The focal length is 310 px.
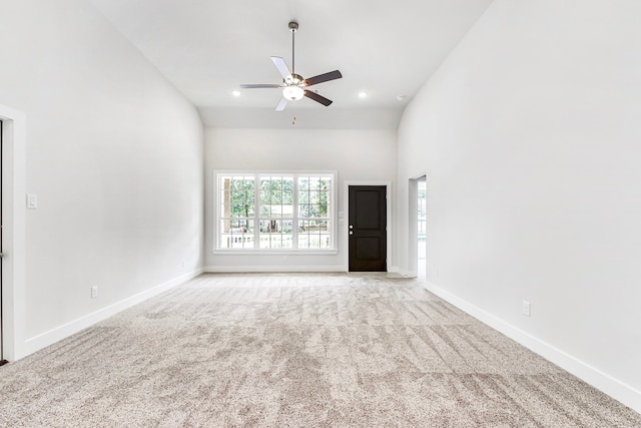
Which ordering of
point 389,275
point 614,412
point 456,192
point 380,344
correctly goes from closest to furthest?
point 614,412 → point 380,344 → point 456,192 → point 389,275

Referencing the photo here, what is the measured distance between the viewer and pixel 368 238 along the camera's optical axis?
6.98m

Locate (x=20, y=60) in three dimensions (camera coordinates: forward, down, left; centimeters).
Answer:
(257, -127, 249)

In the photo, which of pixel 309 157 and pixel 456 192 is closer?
pixel 456 192

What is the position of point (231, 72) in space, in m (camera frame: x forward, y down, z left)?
(4.85, -2.21, 1.39)

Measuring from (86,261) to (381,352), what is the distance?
124 inches

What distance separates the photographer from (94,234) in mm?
3424

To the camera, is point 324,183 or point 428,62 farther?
point 324,183

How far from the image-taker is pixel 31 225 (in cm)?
268

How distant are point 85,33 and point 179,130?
2342 millimetres

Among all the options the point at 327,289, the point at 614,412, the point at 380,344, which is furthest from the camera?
the point at 327,289

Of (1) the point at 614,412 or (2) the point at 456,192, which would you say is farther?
(2) the point at 456,192

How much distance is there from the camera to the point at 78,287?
3.20 m

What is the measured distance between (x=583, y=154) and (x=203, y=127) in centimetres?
658

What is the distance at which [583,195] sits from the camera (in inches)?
88.0

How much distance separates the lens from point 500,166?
3.22 metres

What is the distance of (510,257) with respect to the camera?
3051 millimetres

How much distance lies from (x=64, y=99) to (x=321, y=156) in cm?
469

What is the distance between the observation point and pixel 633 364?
1.89 m

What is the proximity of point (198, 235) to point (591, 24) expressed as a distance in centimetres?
650

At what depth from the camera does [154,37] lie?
12.8ft

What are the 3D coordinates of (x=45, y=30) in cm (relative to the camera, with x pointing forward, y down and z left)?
(280, -165, 248)

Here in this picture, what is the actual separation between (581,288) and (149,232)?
497cm
